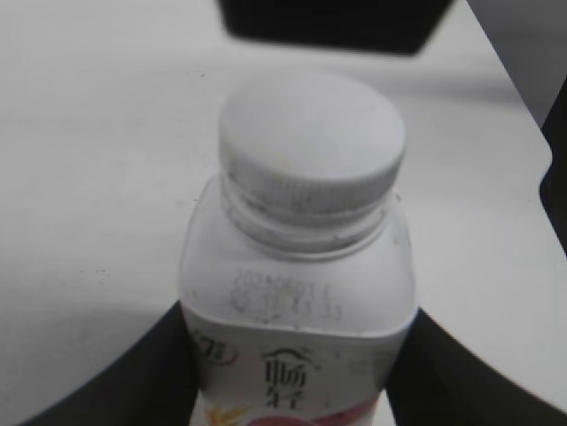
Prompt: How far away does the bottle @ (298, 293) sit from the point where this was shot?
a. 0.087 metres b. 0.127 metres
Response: a

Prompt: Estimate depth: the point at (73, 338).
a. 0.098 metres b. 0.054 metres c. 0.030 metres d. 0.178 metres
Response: d

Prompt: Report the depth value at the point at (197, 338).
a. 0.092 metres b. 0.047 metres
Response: a

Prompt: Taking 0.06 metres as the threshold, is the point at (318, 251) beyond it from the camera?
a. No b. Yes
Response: b

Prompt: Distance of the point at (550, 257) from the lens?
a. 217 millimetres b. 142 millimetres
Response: a

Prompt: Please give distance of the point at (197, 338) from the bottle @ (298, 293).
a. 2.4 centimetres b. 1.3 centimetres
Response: a

